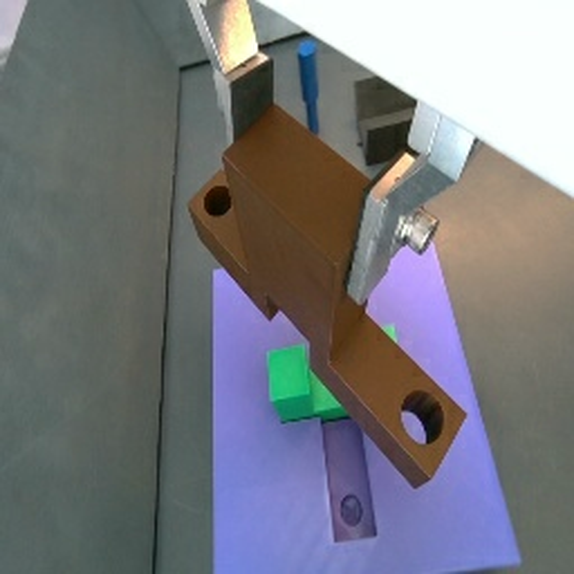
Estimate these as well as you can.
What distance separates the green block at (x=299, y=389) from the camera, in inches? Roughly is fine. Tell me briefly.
Approximately 10 in.
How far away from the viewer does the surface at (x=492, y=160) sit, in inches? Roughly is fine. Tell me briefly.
Roughly 17 in from the viewpoint.
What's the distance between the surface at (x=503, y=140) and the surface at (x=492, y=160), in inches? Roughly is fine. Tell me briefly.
About 18 in, straight-line.
